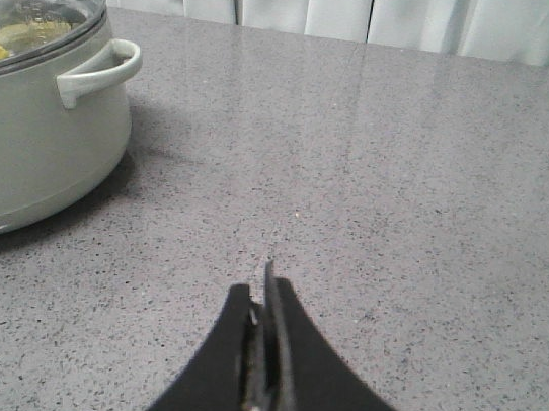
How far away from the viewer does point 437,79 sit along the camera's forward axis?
634mm

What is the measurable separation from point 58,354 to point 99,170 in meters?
0.15

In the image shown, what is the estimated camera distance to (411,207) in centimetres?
43.1

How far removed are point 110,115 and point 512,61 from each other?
1.816 feet

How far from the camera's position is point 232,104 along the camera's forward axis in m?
0.56

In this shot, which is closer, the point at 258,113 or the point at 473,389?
the point at 473,389

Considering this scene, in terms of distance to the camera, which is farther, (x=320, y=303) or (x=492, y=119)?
(x=492, y=119)

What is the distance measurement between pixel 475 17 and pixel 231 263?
0.51 m

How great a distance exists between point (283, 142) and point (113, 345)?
10.52 inches

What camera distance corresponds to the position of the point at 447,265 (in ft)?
1.25

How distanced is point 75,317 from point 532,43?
0.65 meters

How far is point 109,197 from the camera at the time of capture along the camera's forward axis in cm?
42.0

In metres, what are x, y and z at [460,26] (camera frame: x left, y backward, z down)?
(-0.252, -0.686, -0.244)

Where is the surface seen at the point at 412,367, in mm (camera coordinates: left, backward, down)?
(-83, -310, 97)

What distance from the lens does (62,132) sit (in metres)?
0.35

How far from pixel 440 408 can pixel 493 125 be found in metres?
0.36

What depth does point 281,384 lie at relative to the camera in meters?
0.08

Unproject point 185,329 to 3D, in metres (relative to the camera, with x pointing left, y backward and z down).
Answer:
(0.057, -0.323, 0.080)

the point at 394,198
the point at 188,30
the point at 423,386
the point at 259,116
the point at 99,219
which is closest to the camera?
the point at 423,386

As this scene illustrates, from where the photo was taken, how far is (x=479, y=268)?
37.8cm

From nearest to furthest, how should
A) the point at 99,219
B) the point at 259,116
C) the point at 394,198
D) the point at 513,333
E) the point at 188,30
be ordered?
the point at 513,333
the point at 99,219
the point at 394,198
the point at 259,116
the point at 188,30

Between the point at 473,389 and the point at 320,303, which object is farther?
the point at 320,303

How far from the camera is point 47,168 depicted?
0.35 m
